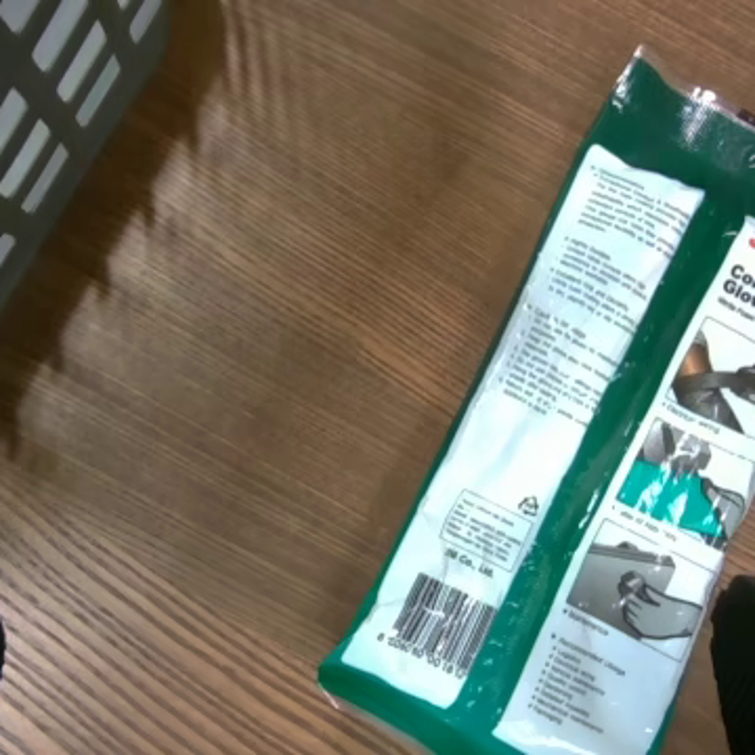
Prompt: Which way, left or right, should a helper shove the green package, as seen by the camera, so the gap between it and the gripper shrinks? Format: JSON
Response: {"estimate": "left"}

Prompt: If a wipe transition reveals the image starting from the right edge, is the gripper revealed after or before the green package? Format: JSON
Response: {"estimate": "after"}

